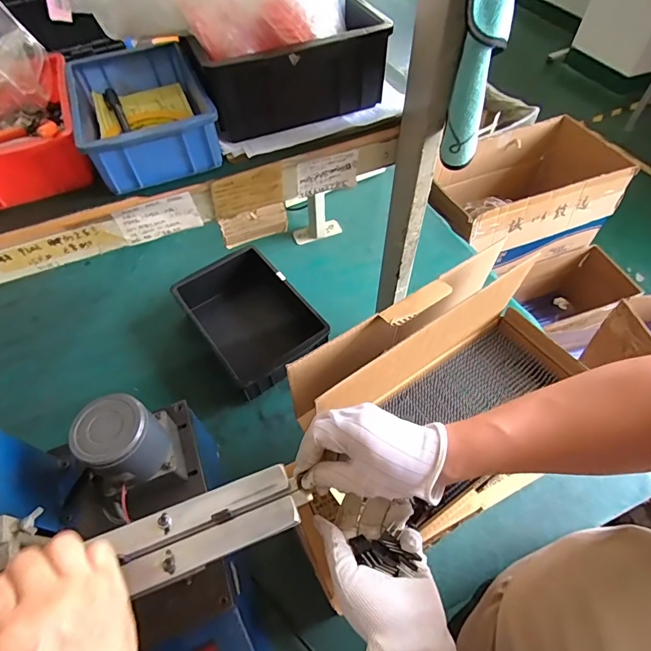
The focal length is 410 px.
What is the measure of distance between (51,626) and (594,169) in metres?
2.202

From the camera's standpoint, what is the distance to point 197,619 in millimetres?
440

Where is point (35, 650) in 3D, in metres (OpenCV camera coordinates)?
(-0.167, 0.188, 0.236)

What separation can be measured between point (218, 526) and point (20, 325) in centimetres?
81.2

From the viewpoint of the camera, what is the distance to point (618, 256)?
77.79 inches

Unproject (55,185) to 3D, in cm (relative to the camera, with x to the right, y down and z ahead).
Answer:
(-27.7, -14.4, 41.9)

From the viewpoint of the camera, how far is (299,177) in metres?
0.486

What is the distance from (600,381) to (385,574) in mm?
249

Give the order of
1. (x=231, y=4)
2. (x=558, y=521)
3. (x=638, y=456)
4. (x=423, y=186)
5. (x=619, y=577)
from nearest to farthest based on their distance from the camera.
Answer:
(x=619, y=577), (x=638, y=456), (x=231, y=4), (x=423, y=186), (x=558, y=521)

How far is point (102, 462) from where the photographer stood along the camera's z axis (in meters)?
0.400

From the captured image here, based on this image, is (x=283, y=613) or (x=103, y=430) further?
(x=283, y=613)

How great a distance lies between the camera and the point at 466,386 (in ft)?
1.828

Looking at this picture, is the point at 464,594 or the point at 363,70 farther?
the point at 464,594

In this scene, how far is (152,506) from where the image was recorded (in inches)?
18.67

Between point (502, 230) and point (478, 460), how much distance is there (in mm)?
1154

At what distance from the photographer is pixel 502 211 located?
1.276 metres

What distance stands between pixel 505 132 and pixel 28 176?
1566 millimetres

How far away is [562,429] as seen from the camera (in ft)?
1.077

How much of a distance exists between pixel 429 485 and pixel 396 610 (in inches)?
4.03

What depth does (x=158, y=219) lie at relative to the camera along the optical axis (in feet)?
1.492

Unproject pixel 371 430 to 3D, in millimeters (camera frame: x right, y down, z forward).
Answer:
(39, 89, 347)

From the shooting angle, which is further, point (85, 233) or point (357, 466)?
point (85, 233)

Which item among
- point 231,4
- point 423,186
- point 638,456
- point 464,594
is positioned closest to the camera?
point 638,456
